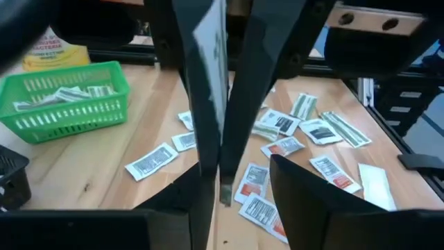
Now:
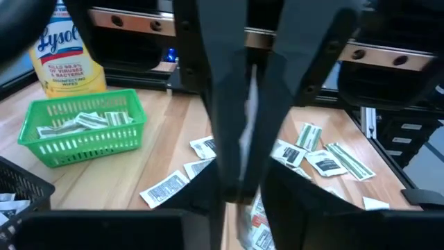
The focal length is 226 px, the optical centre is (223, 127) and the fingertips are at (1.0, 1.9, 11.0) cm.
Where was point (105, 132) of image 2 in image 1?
[85, 105]
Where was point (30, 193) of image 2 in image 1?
[7, 169]
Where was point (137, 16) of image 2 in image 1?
out of view
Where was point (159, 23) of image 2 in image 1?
out of view
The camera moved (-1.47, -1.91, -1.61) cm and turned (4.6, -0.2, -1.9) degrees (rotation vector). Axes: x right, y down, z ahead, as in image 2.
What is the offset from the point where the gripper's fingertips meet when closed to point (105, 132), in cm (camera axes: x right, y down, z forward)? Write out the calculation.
Match in image 1: (85, 105)
Lens distortion: small
Corrected for the turn = (85, 105) rotated by (-4.6, 0.2, 1.9) degrees = (87, 119)
Parallax in x = 87 - 105 = -18 px
Pixels from centre = 87 - 223 = -136 px
Depth = (focal length * move right - pixels from centre * move ahead) / parallax = (226 * (-1.47) - (-136) * (-1.61)) / (-18) = (-332.22 - 218.96) / (-18) = -551.18 / (-18) = 30.6 cm
Right of the camera ≈ -16.2 cm
Down from the camera ≈ 0.7 cm
Offset = (right, down, depth) - fingertips = (-16.2, 0.7, 30.6) - (1.0, 1.9, 11.0) = (-17.2, -1.2, 19.6) cm
Would the fingertips close on that exact spot? no
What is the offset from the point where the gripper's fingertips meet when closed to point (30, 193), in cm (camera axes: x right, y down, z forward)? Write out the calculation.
Match in image 1: (7, 169)
Lens distortion: small
Corrected for the turn = (7, 169) rotated by (-4.6, 0.2, 1.9) degrees = (3, 181)
Parallax in x = 3 - 30 = -27 px
Pixels from centre = 3 - 223 = -220 px
Depth = (focal length * move right - pixels from centre * move ahead) / parallax = (226 * (-1.47) - (-220) * (-1.61)) / (-27) = (-332.22 - 354.2) / (-27) = -686.42 / (-27) = 25.4 cm
Right of the camera ≈ -22.1 cm
Down from the camera ≈ 7.6 cm
Offset = (right, down, depth) - fingertips = (-22.1, 7.6, 25.4) - (1.0, 1.9, 11.0) = (-23.1, 5.7, 14.4) cm
Would the fingertips close on that exact spot? no
